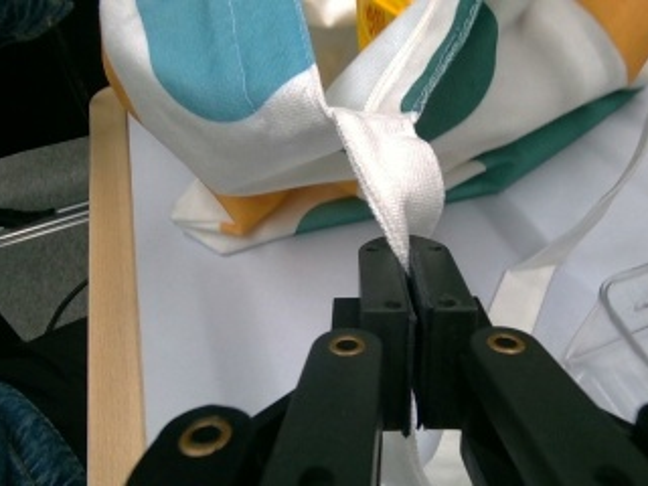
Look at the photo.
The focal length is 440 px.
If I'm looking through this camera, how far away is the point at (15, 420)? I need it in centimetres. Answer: about 30.0 centimetres
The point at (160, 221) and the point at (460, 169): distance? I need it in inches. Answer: about 7.8 inches
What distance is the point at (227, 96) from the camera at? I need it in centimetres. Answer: about 13.5 centimetres
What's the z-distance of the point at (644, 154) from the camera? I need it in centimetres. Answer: about 28.4 centimetres
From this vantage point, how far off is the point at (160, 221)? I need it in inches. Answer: about 11.9 inches
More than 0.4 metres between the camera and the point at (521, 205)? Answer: no
